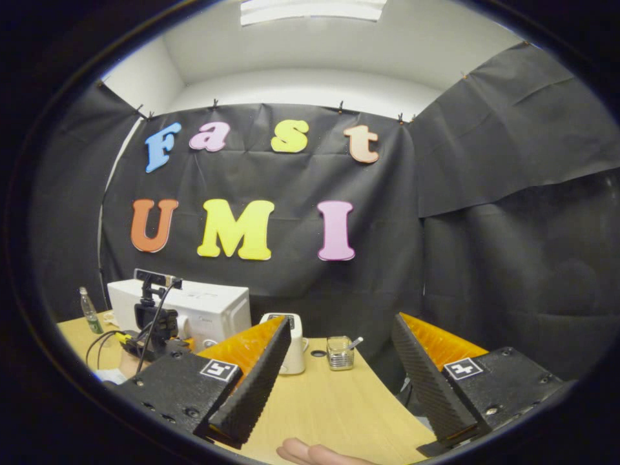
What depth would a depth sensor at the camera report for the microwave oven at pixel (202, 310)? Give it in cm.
40.2 cm
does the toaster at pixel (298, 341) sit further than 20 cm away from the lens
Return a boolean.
true
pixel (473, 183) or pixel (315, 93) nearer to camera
pixel (473, 183)
